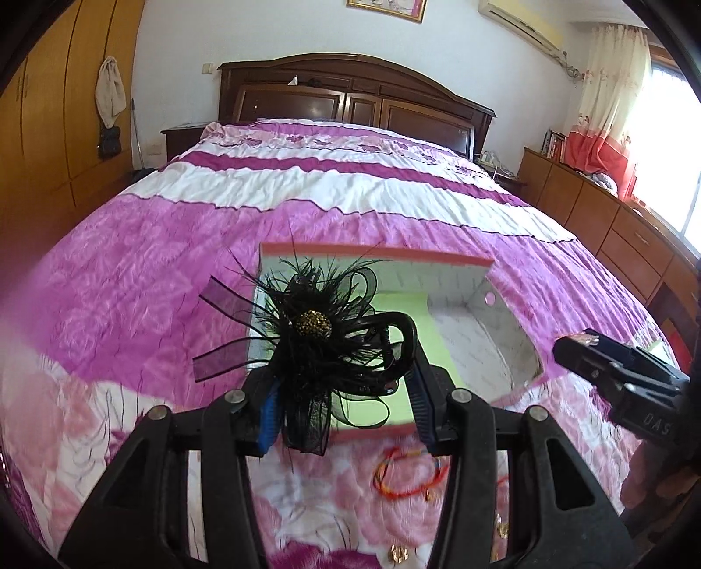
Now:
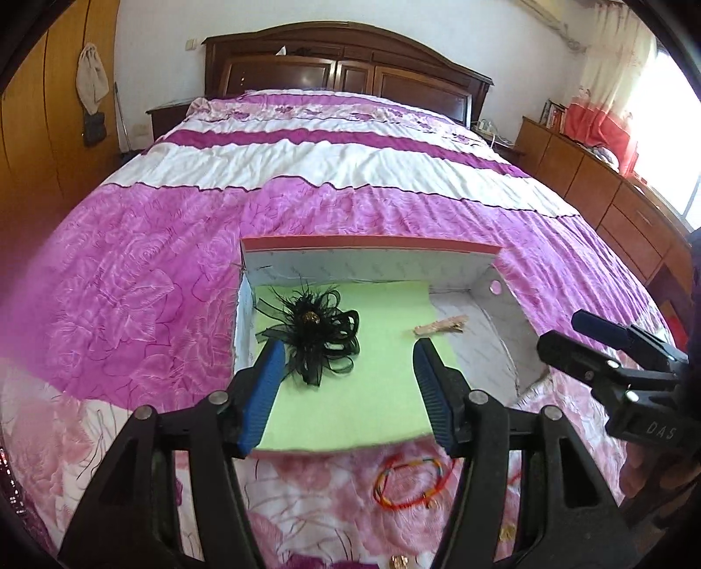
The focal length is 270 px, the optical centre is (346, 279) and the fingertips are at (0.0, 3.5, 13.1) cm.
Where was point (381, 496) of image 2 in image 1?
[381, 485]
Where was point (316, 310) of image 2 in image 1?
[324, 312]
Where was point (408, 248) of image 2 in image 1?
[408, 260]
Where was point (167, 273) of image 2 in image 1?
[186, 275]
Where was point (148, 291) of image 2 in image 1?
[167, 289]
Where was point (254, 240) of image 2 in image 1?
[272, 247]
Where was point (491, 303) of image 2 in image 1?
[486, 314]
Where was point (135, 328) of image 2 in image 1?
[151, 320]
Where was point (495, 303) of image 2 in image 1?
[489, 314]
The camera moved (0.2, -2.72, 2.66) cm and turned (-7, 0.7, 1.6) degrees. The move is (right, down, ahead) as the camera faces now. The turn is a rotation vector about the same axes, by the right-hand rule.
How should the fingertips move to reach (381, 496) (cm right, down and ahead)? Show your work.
Same point in image 1: (381, 485)
Lens distortion: too large to triangulate
Estimated depth ≈ 15.3 cm
Right of the camera ≈ 2.7 cm
Down from the camera ≈ 16.5 cm
From the fingertips = (right, down, depth) − fingertips = (2.7, 16.5, 15.3) − (0.0, 3.5, 13.1) = (2.7, 13.0, 2.2) cm
Between the fingers? no
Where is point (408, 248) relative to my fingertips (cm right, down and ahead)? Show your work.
Same point in image 1: (408, 260)
Lens distortion: small
Without the rotation = (408, 260) rotated by (7, -0.7, -1.6) degrees = (405, 225)
Parallax in y = 225 − 248 = -23 px
Pixels from centre = 225 − 279 = -54 px
Depth = (focal length × move down − pixels from centre × move ahead) / parallax = (270 × (-2.72) − (-54) × 2.66) / (-23) = (-734.4 − (-143.64)) / (-23) = -590.76 / (-23) = 25.7 cm
Right of the camera ≈ 6.1 cm
Down from the camera ≈ -3.0 cm
From the fingertips = (right, down, depth) − fingertips = (6.1, -3.0, 25.7) − (0.0, 3.5, 13.1) = (6.1, -6.5, 12.6) cm
Between the fingers? no
